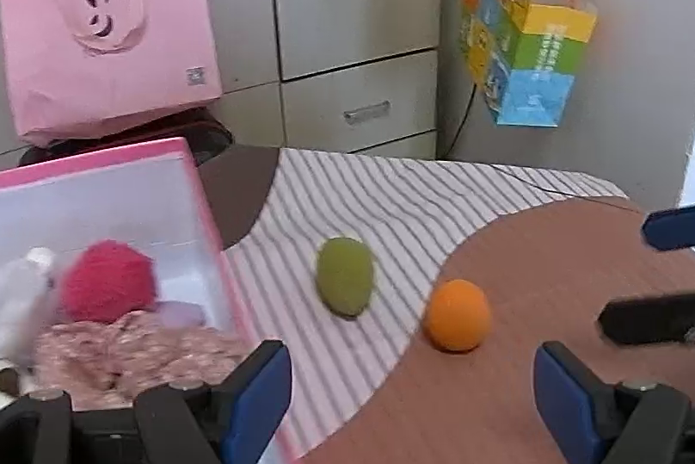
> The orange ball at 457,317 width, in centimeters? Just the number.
4.2
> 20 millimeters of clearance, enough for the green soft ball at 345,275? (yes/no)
No
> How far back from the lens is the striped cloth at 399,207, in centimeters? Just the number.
53.8
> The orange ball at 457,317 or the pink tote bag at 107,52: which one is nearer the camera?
orange ball
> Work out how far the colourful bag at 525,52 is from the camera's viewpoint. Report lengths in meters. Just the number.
0.851
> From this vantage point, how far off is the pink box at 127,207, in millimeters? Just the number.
393
